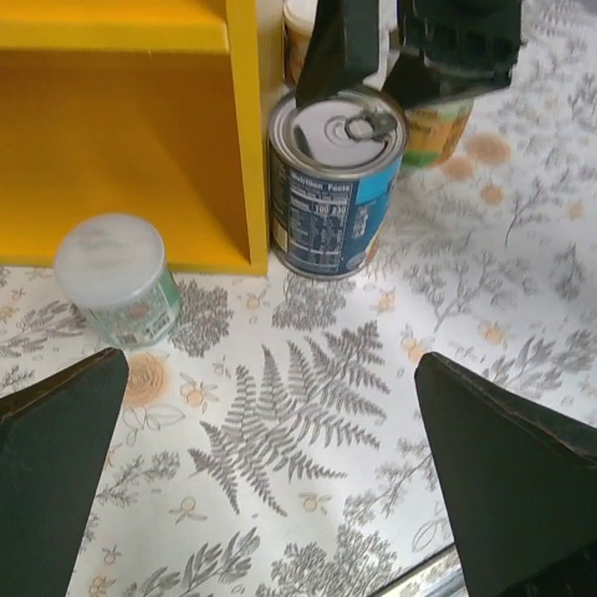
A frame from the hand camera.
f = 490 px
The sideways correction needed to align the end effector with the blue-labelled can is 3.9 cm right.
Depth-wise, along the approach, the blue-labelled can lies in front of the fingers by 16.8 cm.
